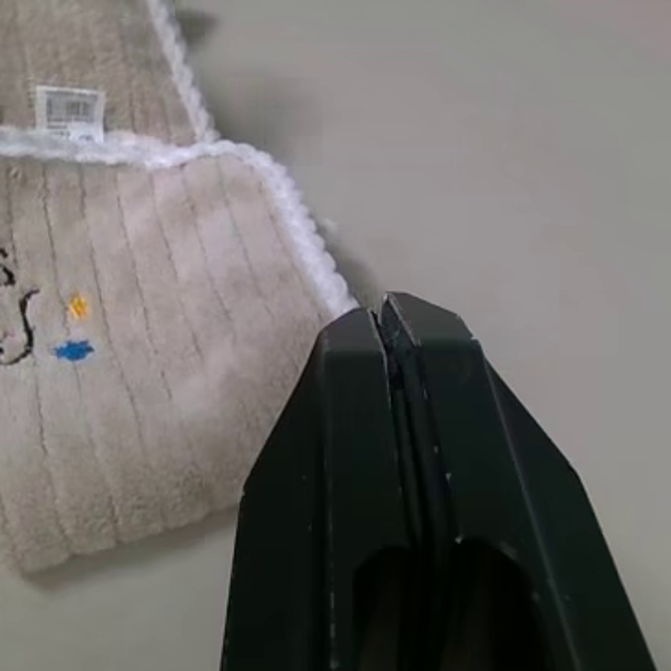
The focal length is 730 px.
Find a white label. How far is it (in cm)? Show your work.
Pixel: (54, 117)
Endpoints: (36, 112), (102, 116)
Size in pixels = sqrt((102 - 36)^2 + (116 - 112)^2) = 66 px
Real size ≈ 2.3 cm
Distance from the camera = focal length * real size / size in pixels = 730 * 2.3 / 66 = 25.4 cm
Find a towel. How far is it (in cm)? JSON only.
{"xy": [47, 183], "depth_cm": 25.2}
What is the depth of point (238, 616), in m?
0.056
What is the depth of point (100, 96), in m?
0.269
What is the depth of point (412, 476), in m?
0.066
